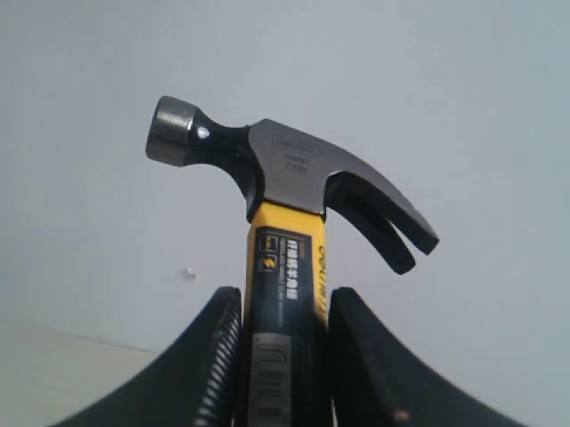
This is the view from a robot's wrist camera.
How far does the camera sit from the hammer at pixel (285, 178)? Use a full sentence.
The depth of the hammer at pixel (285, 178) is 12.4 cm.
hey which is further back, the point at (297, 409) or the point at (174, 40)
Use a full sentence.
Of the point at (297, 409) and the point at (174, 40), the more remote from the camera is the point at (174, 40).
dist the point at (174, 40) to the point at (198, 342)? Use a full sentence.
Measured in 3D, the distance from the point at (174, 40) to the point at (198, 342) is 47.4 cm.
